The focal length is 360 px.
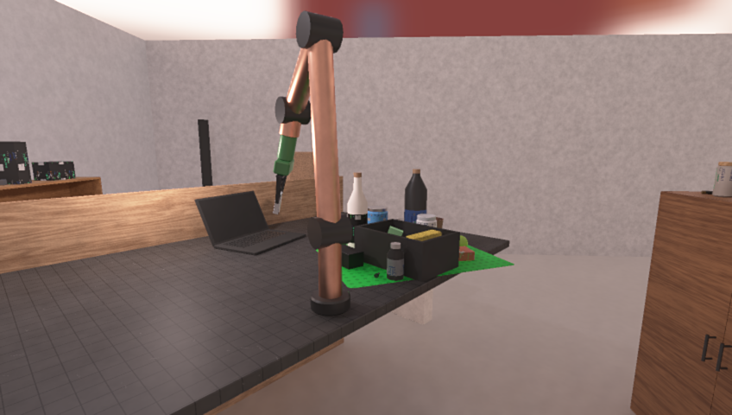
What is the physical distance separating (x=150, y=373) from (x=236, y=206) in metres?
1.002

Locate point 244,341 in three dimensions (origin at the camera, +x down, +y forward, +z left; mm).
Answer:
(274, 734, 249)

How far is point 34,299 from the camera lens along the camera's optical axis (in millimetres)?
928

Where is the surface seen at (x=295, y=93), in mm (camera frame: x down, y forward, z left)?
(-299, 940, 185)

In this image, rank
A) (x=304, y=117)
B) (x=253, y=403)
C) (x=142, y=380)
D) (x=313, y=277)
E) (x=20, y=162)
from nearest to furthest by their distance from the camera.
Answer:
(x=142, y=380)
(x=304, y=117)
(x=313, y=277)
(x=20, y=162)
(x=253, y=403)

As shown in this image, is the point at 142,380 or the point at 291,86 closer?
the point at 142,380

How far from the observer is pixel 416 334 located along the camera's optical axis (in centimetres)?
248.1

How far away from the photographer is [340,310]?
2.779ft

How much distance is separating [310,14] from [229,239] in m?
0.994

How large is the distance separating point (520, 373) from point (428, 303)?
0.752 m

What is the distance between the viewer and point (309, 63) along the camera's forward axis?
80.4 cm

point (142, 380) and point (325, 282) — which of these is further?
point (325, 282)

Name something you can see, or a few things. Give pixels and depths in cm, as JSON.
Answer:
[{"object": "laptop", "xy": [240, 224], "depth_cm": 154.7}, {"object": "bottle", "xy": [395, 263], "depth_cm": 105.9}]

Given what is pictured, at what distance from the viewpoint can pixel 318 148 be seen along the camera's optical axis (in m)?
0.812

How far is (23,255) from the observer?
1.151m

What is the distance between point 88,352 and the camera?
691mm

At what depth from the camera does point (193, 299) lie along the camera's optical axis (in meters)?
0.932

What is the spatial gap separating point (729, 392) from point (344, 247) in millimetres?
1461
